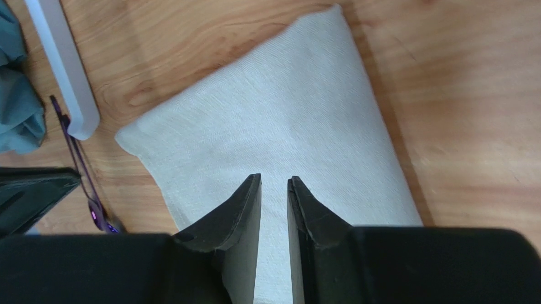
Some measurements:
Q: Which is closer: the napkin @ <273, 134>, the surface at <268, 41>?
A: the surface at <268, 41>
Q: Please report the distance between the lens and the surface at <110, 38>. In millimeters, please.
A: approx. 284 mm
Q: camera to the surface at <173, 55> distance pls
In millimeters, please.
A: approx. 250 mm
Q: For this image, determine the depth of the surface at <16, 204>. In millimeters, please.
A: approx. 226 mm
